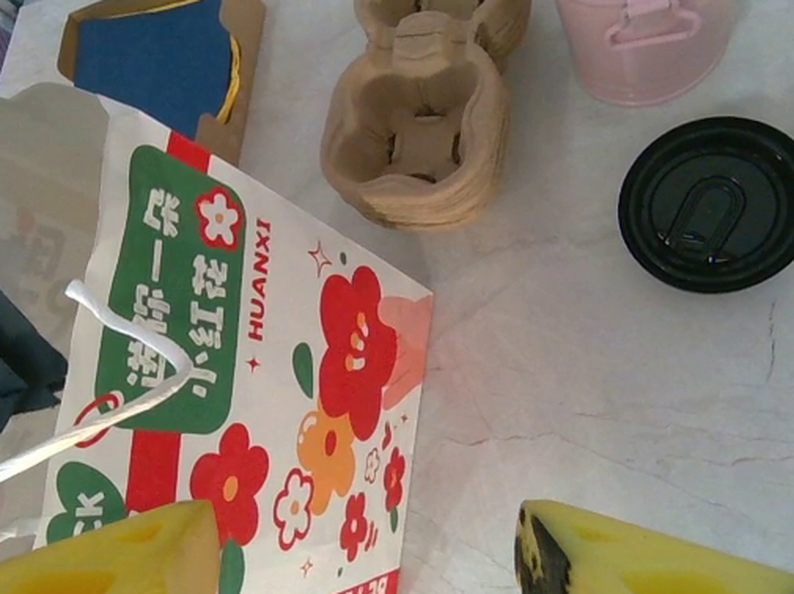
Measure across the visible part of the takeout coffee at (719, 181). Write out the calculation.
Real size ~ 9.0 cm
Opposite edges: (719, 117), (719, 293)
Size in the image = 293 - 117 = 176 px
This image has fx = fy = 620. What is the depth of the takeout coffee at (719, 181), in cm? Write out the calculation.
Depth = focal length * real size / size in the image = 620 * 9.0 / 176 = 31.7 cm
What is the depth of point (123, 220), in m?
0.19
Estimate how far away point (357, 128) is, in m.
0.39
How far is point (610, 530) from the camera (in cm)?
7.8
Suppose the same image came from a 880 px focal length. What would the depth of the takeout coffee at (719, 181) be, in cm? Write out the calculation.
Depth = focal length * real size / size in the image = 880 * 9.0 / 176 = 45.0 cm
